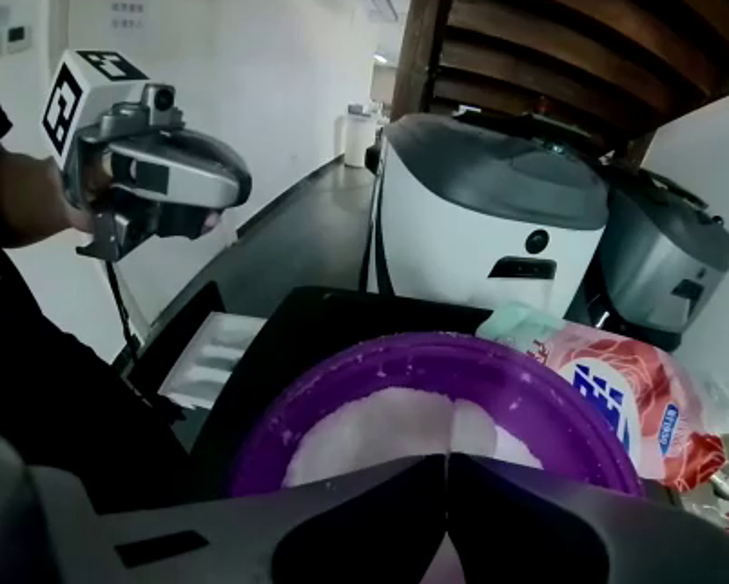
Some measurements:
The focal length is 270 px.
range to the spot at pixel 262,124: 226.4 centimeters.
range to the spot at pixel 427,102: 138.2 centimeters.
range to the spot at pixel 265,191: 261.7 centimeters.
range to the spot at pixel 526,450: 13.1 centimeters.
